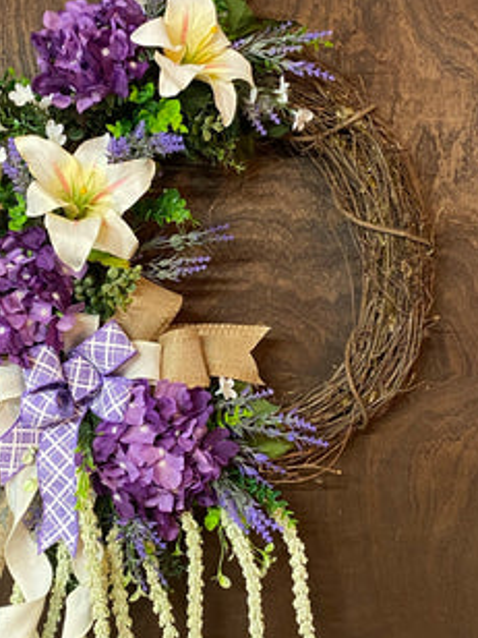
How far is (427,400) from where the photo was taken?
124 cm

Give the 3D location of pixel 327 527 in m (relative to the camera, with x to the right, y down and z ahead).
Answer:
(0.11, 0.27, 1.23)

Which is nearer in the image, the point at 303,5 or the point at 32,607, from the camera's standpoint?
the point at 32,607

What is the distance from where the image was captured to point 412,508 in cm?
124

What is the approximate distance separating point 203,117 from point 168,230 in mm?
170

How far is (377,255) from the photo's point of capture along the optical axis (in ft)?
3.88

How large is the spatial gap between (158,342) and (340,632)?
471mm

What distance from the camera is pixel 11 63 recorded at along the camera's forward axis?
1.20m

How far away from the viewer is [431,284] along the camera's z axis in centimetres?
121

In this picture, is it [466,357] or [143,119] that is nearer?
[143,119]

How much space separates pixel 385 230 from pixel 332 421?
24 cm

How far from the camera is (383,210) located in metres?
1.17

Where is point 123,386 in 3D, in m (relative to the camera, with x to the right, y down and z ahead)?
(-0.13, 0.07, 1.01)

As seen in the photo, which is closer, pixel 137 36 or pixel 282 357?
pixel 137 36

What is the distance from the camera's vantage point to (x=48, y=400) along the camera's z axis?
3.29ft

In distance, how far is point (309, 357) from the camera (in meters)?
1.22

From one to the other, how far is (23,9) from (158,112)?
29cm

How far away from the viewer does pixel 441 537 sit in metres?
1.25

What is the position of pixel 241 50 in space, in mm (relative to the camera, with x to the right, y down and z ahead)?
(2, -323, 1133)

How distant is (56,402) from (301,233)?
1.33ft

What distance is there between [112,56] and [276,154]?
10.7 inches
